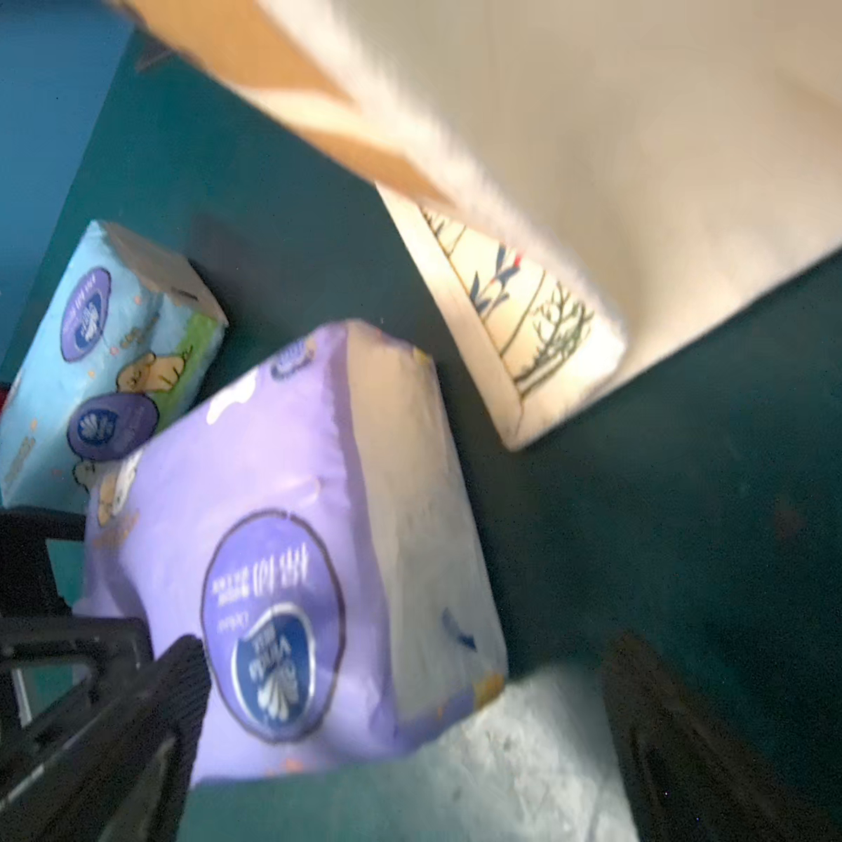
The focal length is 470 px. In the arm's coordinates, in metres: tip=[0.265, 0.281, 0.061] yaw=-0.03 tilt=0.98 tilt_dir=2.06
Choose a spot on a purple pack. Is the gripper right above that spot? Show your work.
Purple pack: pixel (283, 533)
Going straight down, the gripper lands at: (407, 672)
Gap right in the image ≈ -0.028 m
Gap up in the image ≈ 0.026 m
Image right, in the arm's axes = (cos(yaw), sin(yaw)) = (cos(-0.03), sin(-0.03)) = (1.000, -0.030)
Image up, in the arm's axes = (-sin(yaw), cos(yaw)) = (0.030, 1.000)
Move = gap right × image right + gap up × image up = -0.028 × (1.000, -0.030) + 0.026 × (0.030, 1.000) = (-0.027, 0.027) m
Target = tip + move = (0.265, 0.281) + (-0.027, 0.027) = (0.238, 0.308) m
Distance to move = √((-0.027)² + 0.027²) = 0.038 m
Lined up (within 0.02 m)? 0.038 ≥ 0.02, so no
